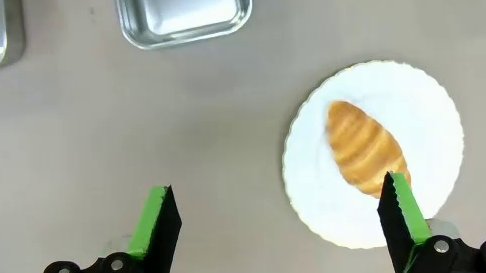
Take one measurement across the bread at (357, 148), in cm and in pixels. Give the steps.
Physical span ≈ 6.4 cm
Edges: (336, 162), (386, 130)
Apparent span = √((386 - 336)² + (162 - 130)²) = 59 px
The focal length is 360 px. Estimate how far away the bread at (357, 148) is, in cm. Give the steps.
Depth = focal length · physical span / apparent span = 360 · 6.4 / 59 = 39.1 cm
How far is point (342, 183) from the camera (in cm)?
40.5
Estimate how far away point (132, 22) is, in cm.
34.8
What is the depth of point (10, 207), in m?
0.404
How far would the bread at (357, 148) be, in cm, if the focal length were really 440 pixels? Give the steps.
Depth = focal length · physical span / apparent span = 440 · 6.4 / 59 = 47.7 cm
